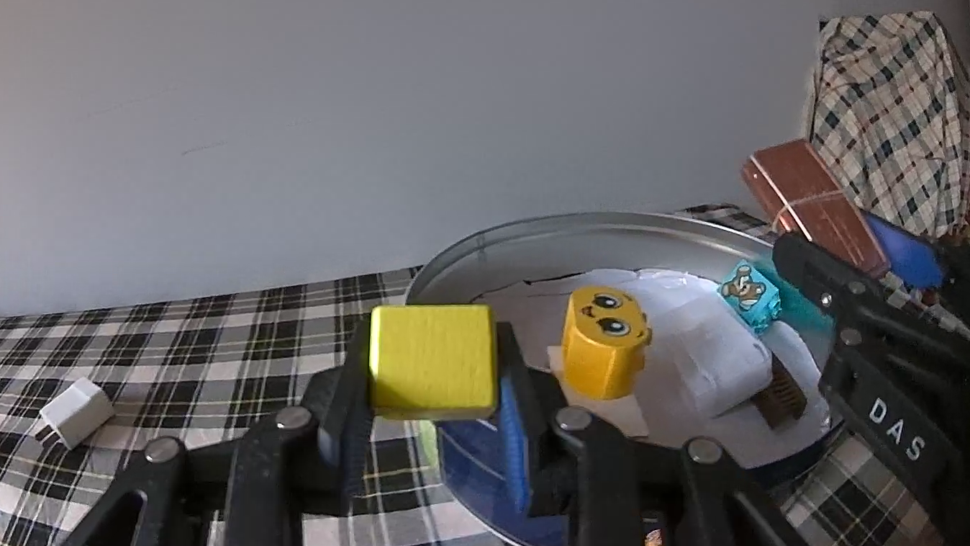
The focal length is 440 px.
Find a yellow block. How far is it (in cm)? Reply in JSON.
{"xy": [432, 357], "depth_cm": 9.5}
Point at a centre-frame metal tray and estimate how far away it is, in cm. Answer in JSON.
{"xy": [591, 230], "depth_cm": 32.9}
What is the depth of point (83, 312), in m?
0.342
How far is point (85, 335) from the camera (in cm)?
30.5
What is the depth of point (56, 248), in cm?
32.7
